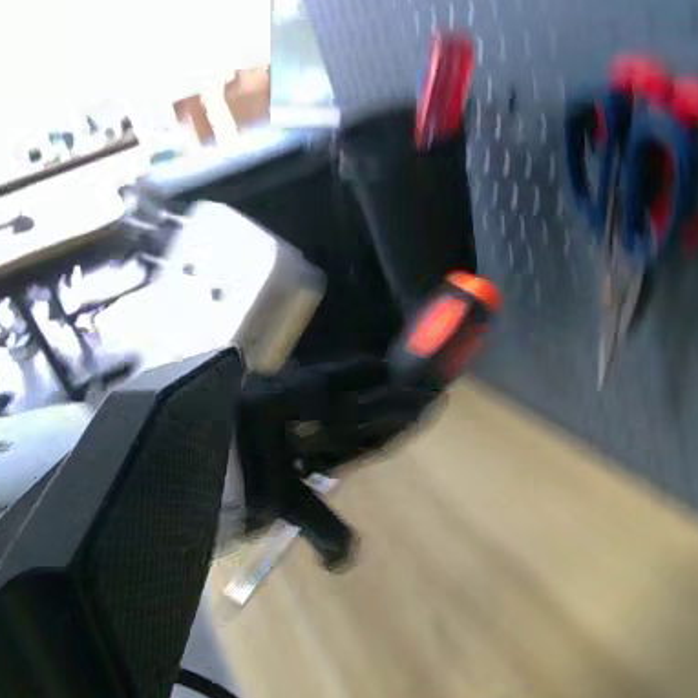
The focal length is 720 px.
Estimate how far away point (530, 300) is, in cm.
50.4
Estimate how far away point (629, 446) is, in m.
0.475
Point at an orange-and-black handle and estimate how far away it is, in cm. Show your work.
Pixel: (439, 340)
Edges: (409, 386), (481, 278)
Size in pixels = sqrt((481 - 409)^2 + (386 - 278)^2) = 130 px
Real size ≈ 5.5 cm
Distance = focal length * real size / size in pixels = 720 * 5.5 / 130 = 30.5 cm
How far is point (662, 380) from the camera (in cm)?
40.7
